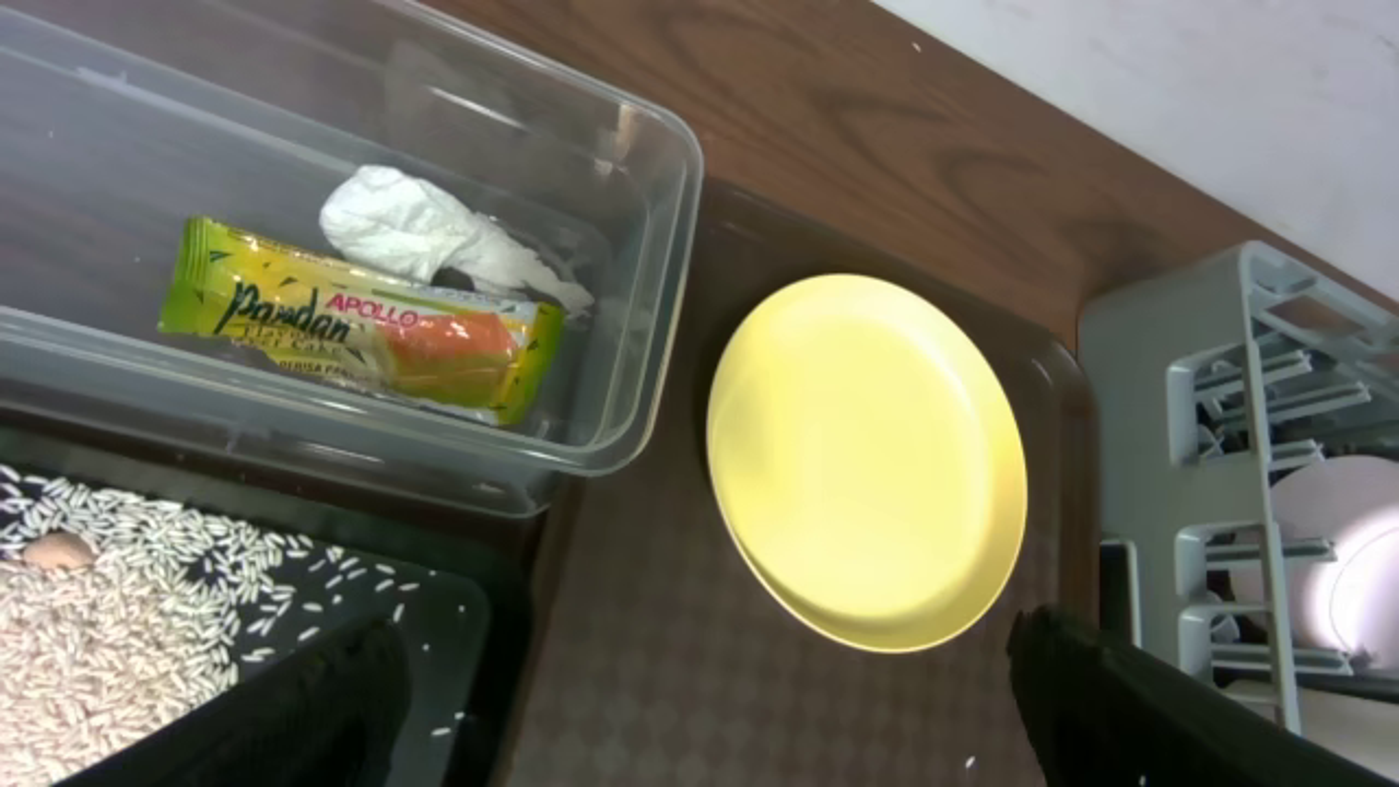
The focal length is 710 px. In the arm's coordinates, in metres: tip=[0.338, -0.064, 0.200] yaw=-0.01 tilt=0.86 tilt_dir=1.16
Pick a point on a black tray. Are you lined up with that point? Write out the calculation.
Black tray: pixel (464, 641)
Going straight down, the gripper lands at: (486, 631)
Offset right in the image ≈ -0.008 m
Offset up in the image ≈ -0.004 m
Image right, in the arm's axes = (cos(yaw), sin(yaw)) = (cos(-0.01), sin(-0.01)) = (1.000, -0.010)
Image up, in the arm's axes = (-sin(yaw), cos(yaw)) = (0.010, 1.000)
Move = offset right × image right + offset up × image up = -0.008 × (1.000, -0.010) + (-0.004) × (0.010, 1.000) = (-0.008, -0.004) m
New position = tip + move = (0.338, -0.064) + (-0.008, -0.004) = (0.330, -0.068) m
Length of the move = √((-0.008)² + (-0.004)²) = 0.009 m
Lined up (within 0.02 m)? 0.009 < 0.02, so yes
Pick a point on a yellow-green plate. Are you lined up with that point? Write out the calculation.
Yellow-green plate: pixel (868, 462)
Going straight down, the gripper lands at: (486, 631)
Offset right in the image ≈ 0.181 m
Offset up in the image ≈ 0.084 m
Image right, in the arm's axes = (cos(yaw), sin(yaw)) = (cos(-0.01), sin(-0.01)) = (1.000, -0.010)
Image up, in the arm's axes = (-sin(yaw), cos(yaw)) = (0.010, 1.000)
Move = offset right × image right + offset up × image up = 0.181 × (1.000, -0.010) + 0.084 × (0.010, 1.000) = (0.182, 0.082) m
New position = tip + move = (0.338, -0.064) + (0.182, 0.082) = (0.520, 0.018) m
Length of the move = √(0.182² + 0.082²) = 0.200 m
Lined up (within 0.02 m)? 0.200 ≥ 0.02, so no
